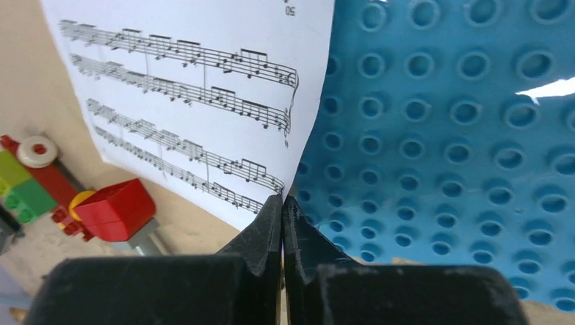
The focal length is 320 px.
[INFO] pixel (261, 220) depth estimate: 4.4 inches.
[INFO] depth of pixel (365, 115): 5.0 inches.
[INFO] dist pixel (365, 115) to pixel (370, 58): 0.9 inches.
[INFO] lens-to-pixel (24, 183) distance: 10.8 inches.
